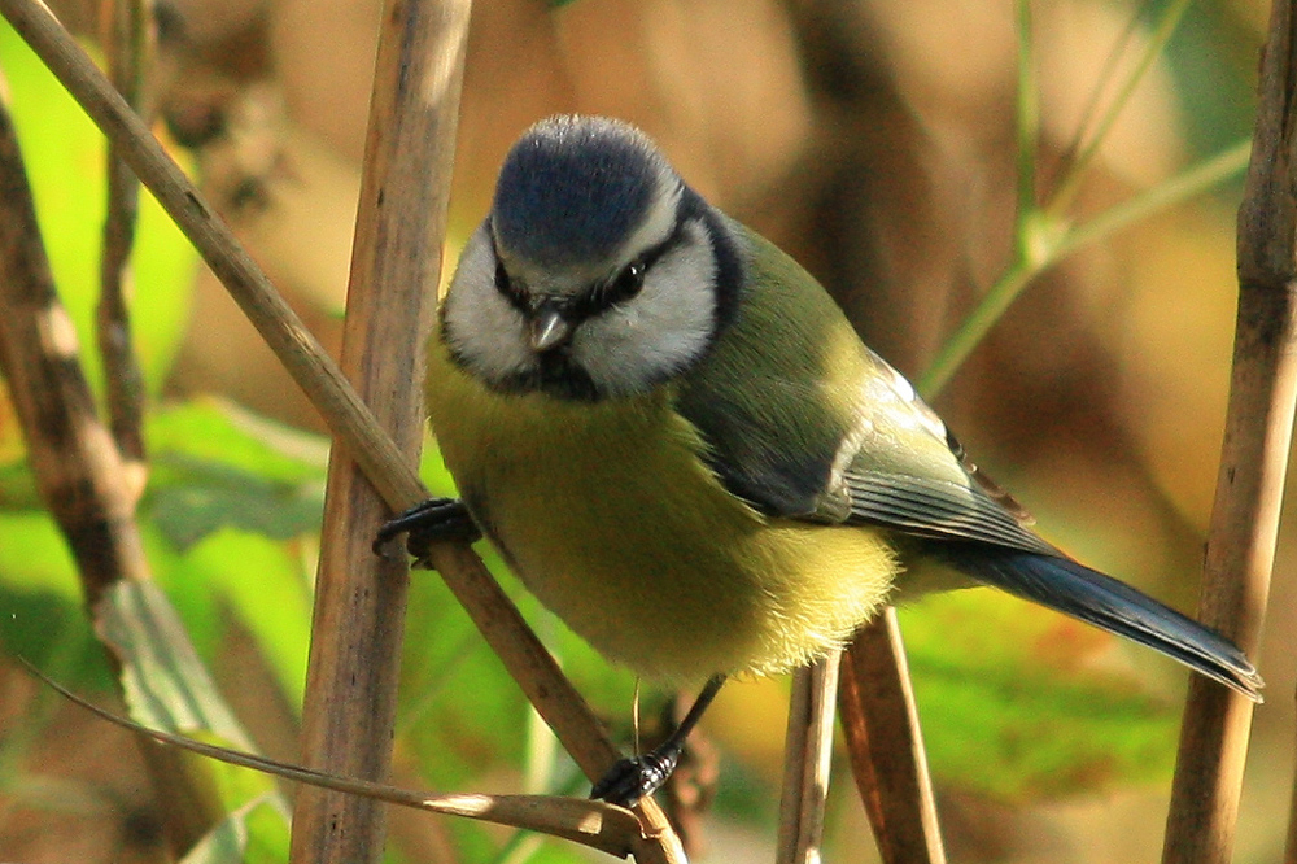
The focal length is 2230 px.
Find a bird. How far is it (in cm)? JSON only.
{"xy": [707, 440], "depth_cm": 24.3}
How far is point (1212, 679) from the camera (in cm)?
22.2
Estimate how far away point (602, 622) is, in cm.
23.9
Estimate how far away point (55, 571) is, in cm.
26.8
